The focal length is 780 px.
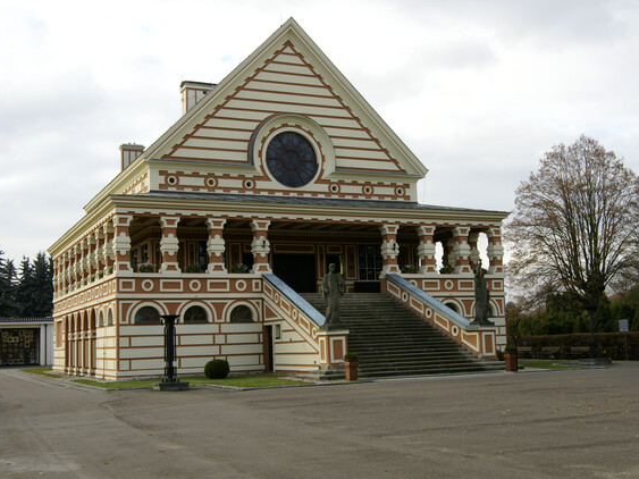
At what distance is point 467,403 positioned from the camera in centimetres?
1679

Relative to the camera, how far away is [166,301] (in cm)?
3120

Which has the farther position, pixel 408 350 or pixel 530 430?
pixel 408 350

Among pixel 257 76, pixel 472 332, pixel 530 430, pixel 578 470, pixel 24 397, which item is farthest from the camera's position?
pixel 257 76

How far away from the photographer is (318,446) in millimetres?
11649

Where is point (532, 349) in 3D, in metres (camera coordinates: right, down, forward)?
(12.25, 6.29, 44.79)

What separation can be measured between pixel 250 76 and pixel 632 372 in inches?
825

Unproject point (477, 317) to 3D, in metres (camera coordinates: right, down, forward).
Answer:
(6.05, 2.98, 29.91)

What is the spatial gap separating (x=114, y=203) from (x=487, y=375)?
1563cm

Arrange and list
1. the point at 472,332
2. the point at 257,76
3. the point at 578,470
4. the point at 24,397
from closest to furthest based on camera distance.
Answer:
the point at 578,470 → the point at 24,397 → the point at 472,332 → the point at 257,76

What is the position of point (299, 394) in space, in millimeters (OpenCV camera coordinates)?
(-551, 4170, 20917)

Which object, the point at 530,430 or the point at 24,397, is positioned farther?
the point at 24,397

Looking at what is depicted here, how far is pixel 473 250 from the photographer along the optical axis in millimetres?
39826

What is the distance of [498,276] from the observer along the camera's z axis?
37.5 meters

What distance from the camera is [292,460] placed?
34.7ft

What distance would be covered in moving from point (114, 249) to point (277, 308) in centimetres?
690

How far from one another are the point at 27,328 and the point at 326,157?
42.7 metres

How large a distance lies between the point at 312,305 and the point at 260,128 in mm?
9220

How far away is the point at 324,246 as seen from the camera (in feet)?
124

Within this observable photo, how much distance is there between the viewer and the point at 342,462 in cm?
1028

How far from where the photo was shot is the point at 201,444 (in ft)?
40.5

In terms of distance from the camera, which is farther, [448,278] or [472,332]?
[448,278]

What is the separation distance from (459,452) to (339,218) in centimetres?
2407
